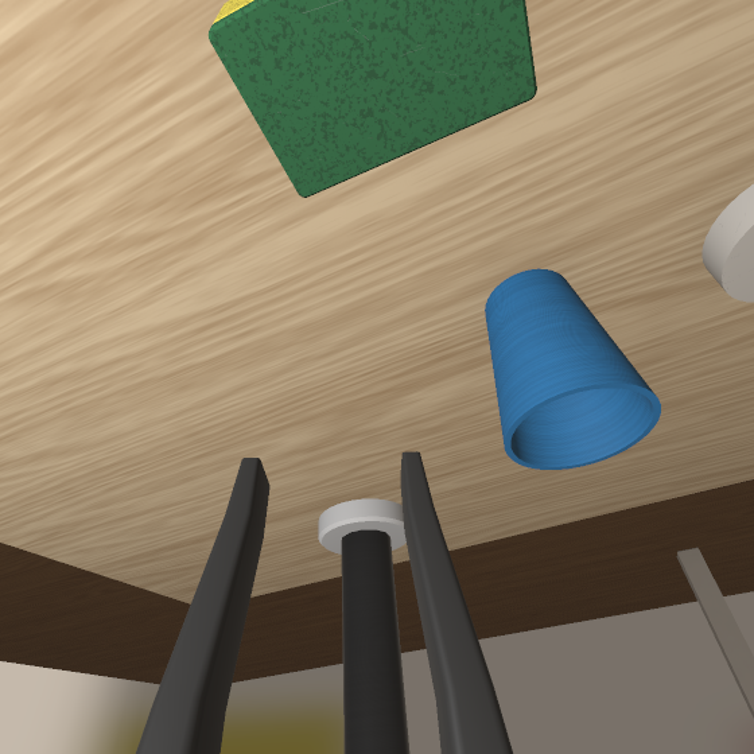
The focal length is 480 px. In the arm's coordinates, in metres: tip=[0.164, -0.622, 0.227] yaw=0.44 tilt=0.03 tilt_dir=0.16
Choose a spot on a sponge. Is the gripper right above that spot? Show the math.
Sponge: pixel (370, 76)
Spot straight below the gripper: (330, 215)
Gap right in the image ≈ 0.016 m
Gap up in the image ≈ 0.065 m
Image right, in the arm's axes = (cos(yaw), sin(yaw)) = (cos(0.44), sin(0.44)) = (0.905, 0.426)
Image up, in the arm's axes = (-sin(yaw), cos(yaw)) = (-0.426, 0.905)
Move = gap right × image right + gap up × image up = 0.016 × (0.905, 0.426) + 0.065 × (-0.426, 0.905) = (-0.013, 0.066) m
New position = tip + move = (0.164, -0.622) + (-0.013, 0.066) = (0.151, -0.556) m
Length of the move = √((-0.013)² + 0.066²) = 0.067 m
Lined up (within 0.02 m)? 0.067 ≥ 0.02, so no
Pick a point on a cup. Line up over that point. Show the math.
Cup: pixel (555, 365)
Spot straight below the gripper: (330, 215)
Gap right in the image ≈ 0.090 m
Gap up in the image ≈ -0.030 m
Image right, in the arm's axes = (cos(yaw), sin(yaw)) = (cos(0.44), sin(0.44)) = (0.905, 0.426)
Image up, in the arm's axes = (-sin(yaw), cos(yaw)) = (-0.426, 0.905)
Move = gap right × image right + gap up × image up = 0.090 × (0.905, 0.426) + (-0.030) × (-0.426, 0.905) = (0.094, 0.011) m
New position = tip + move = (0.164, -0.622) + (0.094, 0.011) = (0.258, -0.611) m
Length of the move = √(0.094² + 0.011²) = 0.095 m
Lined up before moving (within 0.02 m)? 0.095 ≥ 0.02, so no
